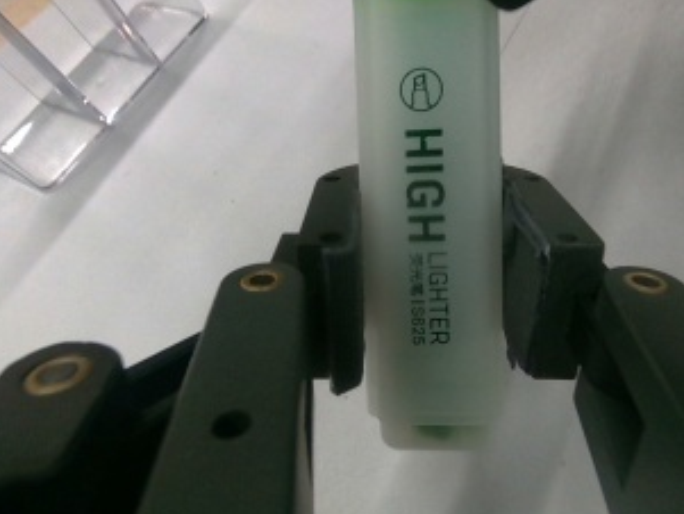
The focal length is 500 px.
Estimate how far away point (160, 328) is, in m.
0.179
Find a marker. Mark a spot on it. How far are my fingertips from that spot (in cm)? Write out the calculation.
Where the fingertips would meet: pixel (415, 233), depth ~ 10.8 cm
Marker: pixel (428, 42), depth ~ 8.5 cm
Ahead = object depth - fingertip depth = 8.5 - 10.8 = -2.3 cm
Right of the fingertips ~ 0.1 cm
Down from the fingertips ~ -3.2 cm
Total distance = sqrt(ahead**2 + right**2 + down**2) = sqrt((-2.3)**2 + 0.1**2 + (-3.2)**2) = 3.9 cm
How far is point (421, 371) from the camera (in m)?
0.089
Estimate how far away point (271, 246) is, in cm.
18.6
